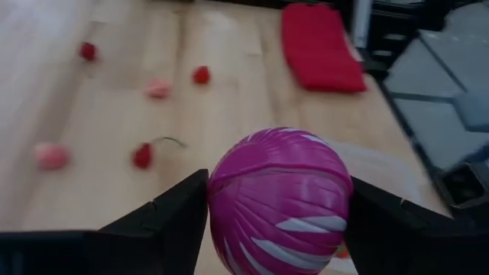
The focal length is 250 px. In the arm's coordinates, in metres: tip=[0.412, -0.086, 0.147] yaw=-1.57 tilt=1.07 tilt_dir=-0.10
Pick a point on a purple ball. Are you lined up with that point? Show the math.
Purple ball: at (279, 202)
Spot straight below the gripper: (268, 182)
Offset right in the picture: about -0.004 m
Offset up in the picture: about -0.022 m
Picture right, in the arm's axes = (cos(yaw), sin(yaw)) = (cos(-1.57), sin(-1.57)) = (0.001, -1.000)
Picture up, in the arm's axes = (-sin(yaw), cos(yaw)) = (1.000, 0.001)
Move = offset right * picture right + offset up * picture up = -0.004 * (0.001, -1.000) + (-0.022) * (1.000, 0.001) = (-0.022, 0.004) m
Target = tip + move = (0.412, -0.086) + (-0.022, 0.004) = (0.390, -0.082) m
Length of the move = sqrt((-0.022)^2 + 0.004^2) = 0.022 m
Lined up (within 0.02 m)? 0.022 >= 0.02, so no
